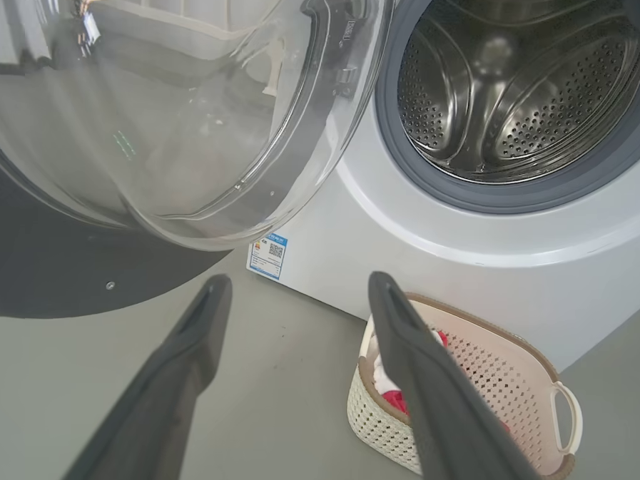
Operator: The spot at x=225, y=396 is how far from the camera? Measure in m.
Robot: 0.488 meters
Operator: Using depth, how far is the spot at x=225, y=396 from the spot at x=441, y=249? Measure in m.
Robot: 0.400 meters
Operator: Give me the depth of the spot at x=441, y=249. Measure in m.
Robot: 0.564 meters
